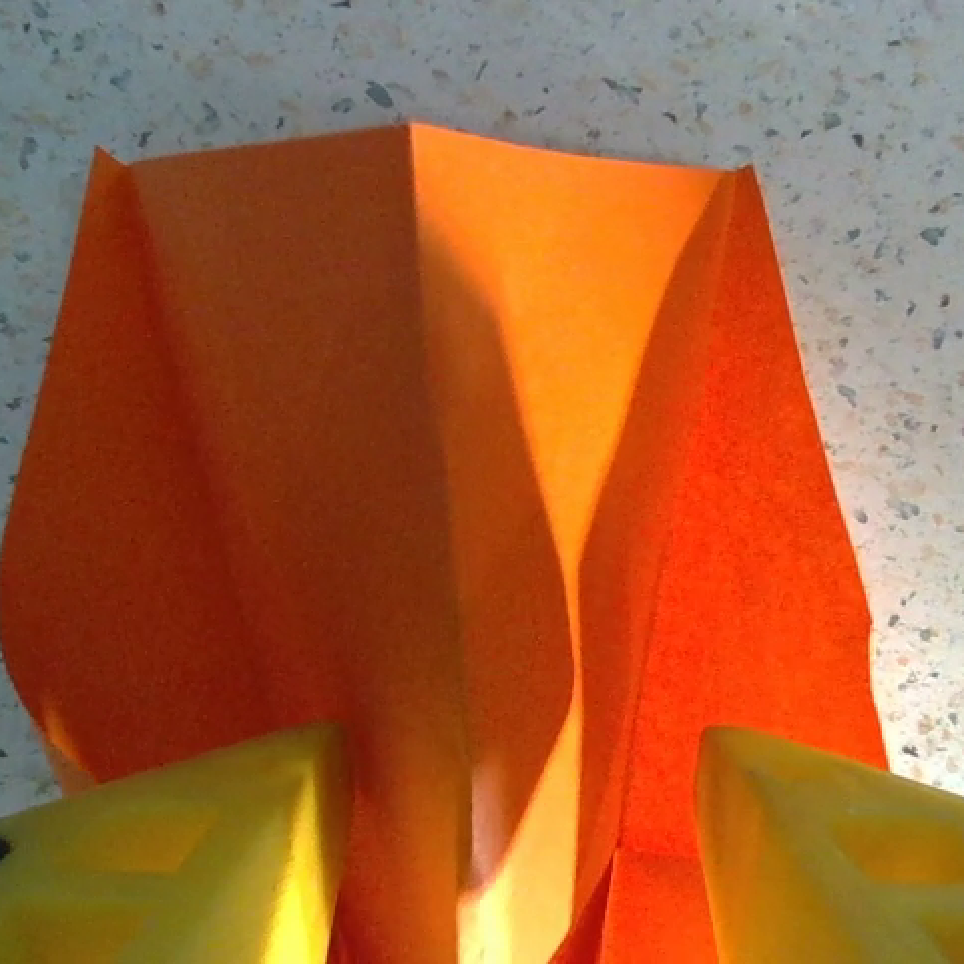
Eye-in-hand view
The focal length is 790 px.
How far must I push the gripper forward so the fingertips line up with the creased orange paper sheet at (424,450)?
=> 20 millimetres.
To aim at the creased orange paper sheet, must I shift up or down in what my camera sees?
[A] up
[B] down
=> [A] up
Relative to my gripper, is the creased orange paper sheet on the left or the right?
[A] left
[B] right
=> [A] left
